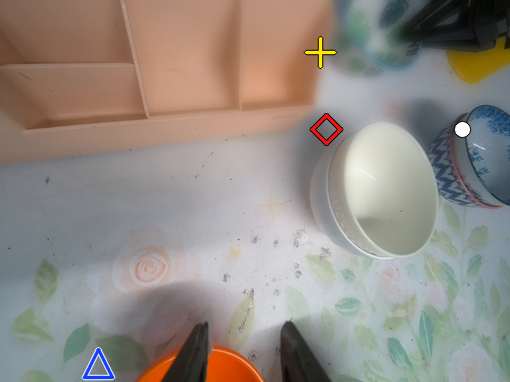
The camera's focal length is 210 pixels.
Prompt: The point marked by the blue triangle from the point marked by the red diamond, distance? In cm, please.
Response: 32.1

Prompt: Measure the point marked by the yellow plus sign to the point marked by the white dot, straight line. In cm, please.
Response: 19.5

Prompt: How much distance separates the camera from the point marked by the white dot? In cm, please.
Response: 26.2

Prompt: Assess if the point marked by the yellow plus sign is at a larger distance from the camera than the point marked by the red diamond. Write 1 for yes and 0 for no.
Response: 0

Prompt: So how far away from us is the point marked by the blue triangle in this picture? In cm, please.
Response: 16.2

